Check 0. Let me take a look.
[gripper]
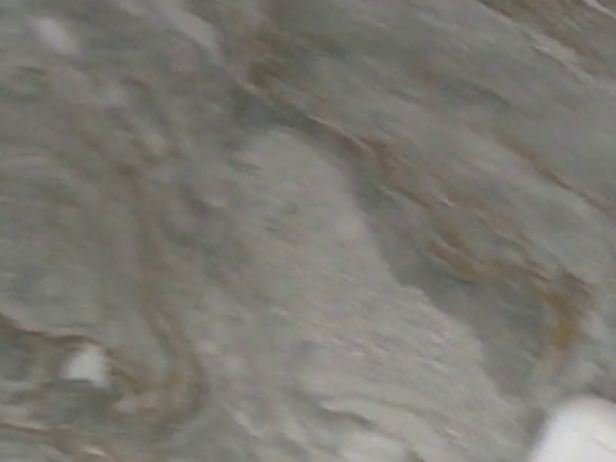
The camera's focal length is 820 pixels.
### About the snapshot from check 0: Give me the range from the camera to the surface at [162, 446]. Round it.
0.33 m

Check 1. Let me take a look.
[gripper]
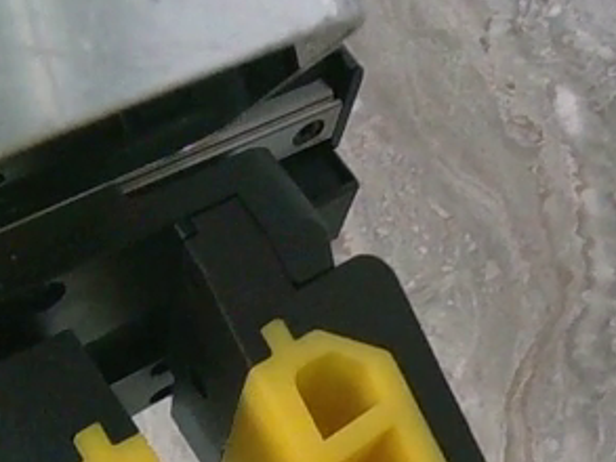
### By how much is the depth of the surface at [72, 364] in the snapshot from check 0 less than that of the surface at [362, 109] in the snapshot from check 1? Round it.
0.09 m

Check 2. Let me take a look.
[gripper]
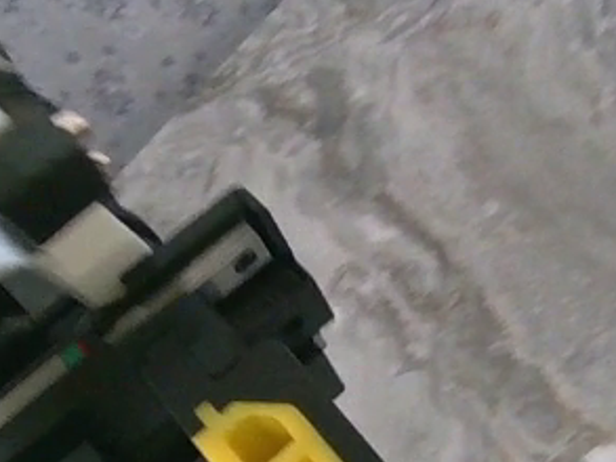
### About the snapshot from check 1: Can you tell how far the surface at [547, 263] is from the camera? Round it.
0.38 m

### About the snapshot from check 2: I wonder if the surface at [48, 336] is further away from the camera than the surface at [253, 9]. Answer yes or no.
no

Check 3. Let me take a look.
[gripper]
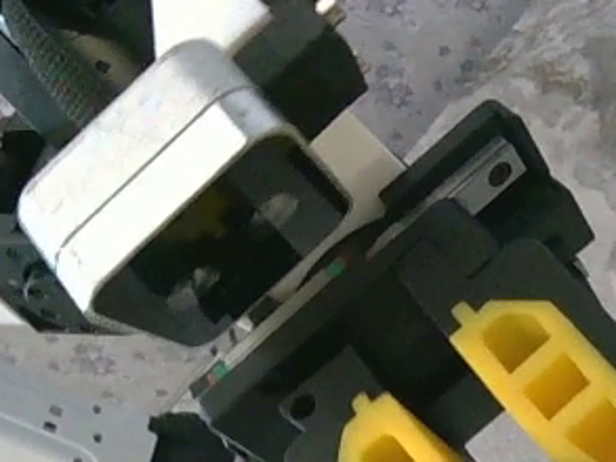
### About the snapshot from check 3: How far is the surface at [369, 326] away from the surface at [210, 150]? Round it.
0.07 m

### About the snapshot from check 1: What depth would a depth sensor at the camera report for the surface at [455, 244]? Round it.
0.40 m

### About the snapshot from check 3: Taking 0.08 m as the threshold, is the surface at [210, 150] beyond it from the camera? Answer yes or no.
yes

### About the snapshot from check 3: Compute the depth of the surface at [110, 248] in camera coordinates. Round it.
0.12 m

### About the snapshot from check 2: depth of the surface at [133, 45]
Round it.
0.78 m

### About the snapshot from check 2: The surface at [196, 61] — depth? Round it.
0.82 m

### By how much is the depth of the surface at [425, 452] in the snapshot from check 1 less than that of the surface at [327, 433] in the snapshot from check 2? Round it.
0.04 m

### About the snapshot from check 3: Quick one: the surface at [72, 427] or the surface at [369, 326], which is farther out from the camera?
the surface at [72, 427]

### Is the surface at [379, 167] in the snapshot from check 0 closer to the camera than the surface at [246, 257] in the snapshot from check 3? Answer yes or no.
no

